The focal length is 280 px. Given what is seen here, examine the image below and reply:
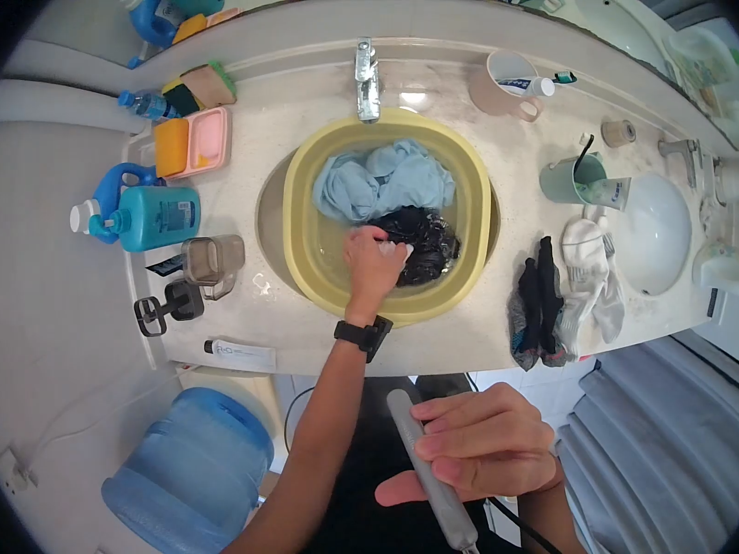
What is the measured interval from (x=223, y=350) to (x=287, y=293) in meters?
0.19

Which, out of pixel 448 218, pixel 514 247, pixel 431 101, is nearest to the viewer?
pixel 431 101

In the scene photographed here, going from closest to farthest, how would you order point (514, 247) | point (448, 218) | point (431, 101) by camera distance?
1. point (431, 101)
2. point (514, 247)
3. point (448, 218)

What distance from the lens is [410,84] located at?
0.39 meters

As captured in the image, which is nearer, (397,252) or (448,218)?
(397,252)

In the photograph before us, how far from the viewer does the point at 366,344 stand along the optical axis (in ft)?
1.22

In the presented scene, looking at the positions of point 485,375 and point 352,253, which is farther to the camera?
point 485,375

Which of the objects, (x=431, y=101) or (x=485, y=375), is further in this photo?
(x=485, y=375)

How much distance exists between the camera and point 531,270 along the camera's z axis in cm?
42.4

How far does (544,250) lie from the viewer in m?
0.41

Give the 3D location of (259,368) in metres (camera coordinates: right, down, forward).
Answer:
(-0.224, 0.184, 0.524)

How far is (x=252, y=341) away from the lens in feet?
1.67

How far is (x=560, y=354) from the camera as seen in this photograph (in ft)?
1.34

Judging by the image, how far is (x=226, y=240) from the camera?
0.45 meters

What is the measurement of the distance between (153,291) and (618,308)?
0.95 m

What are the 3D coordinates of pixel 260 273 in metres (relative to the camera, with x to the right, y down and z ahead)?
(-0.197, -0.007, 0.485)

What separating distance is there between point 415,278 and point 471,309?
116mm

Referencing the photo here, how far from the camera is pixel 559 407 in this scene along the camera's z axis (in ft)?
4.66

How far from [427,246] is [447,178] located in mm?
129

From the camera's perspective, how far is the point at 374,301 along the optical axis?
15.37 inches

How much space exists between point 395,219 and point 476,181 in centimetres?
15.3

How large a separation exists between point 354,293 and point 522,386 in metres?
1.47

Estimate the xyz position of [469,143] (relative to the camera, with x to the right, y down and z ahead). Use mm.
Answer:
(163, -221, 411)
